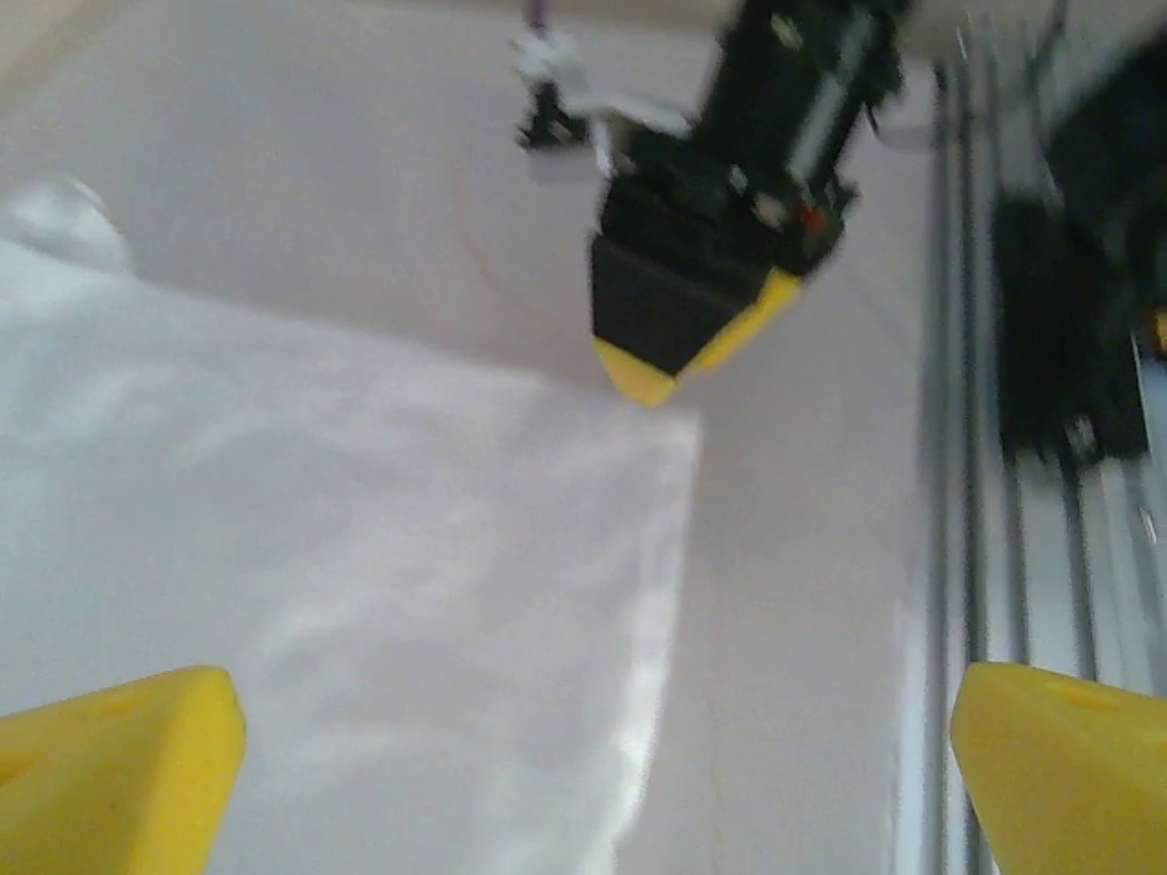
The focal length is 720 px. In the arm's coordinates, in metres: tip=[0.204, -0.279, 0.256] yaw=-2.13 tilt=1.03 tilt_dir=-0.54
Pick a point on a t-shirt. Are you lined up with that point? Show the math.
T-shirt: pixel (349, 549)
Going straight down, the gripper lands at: (619, 838)
Gap right in the image: about -0.131 m
Gap up in the image: about 0.127 m
Image right, in the arm's axes = (cos(yaw), sin(yaw)) = (cos(-2.13), sin(-2.13)) = (-0.531, -0.848)
Image up, in the arm's axes = (-sin(yaw), cos(yaw)) = (0.848, -0.531)
Move = gap right * image right + gap up * image up = -0.131 * (-0.531, -0.848) + 0.127 * (0.848, -0.531) = (0.177, 0.044) m
Goal = tip + move = (0.204, -0.279) + (0.177, 0.044) = (0.381, -0.235) m
Distance to move = sqrt(0.177^2 + 0.044^2) = 0.182 m
Lined up (within 0.02 m)? 0.182 >= 0.02, so no
